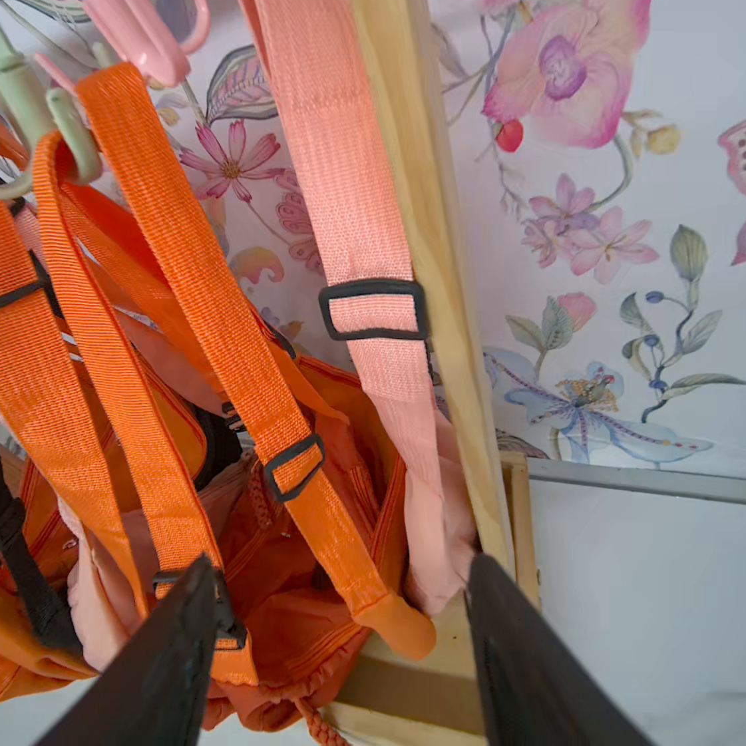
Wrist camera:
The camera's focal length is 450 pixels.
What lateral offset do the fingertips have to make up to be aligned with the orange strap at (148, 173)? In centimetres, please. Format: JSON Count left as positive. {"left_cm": 7.7}
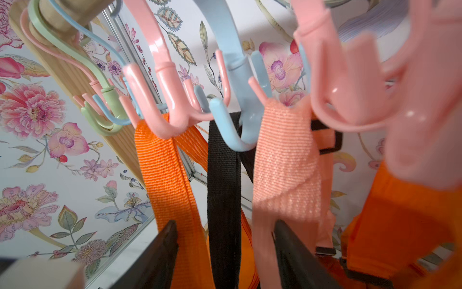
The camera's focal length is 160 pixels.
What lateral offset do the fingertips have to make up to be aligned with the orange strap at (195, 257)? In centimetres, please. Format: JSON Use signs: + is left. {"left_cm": 1.8}
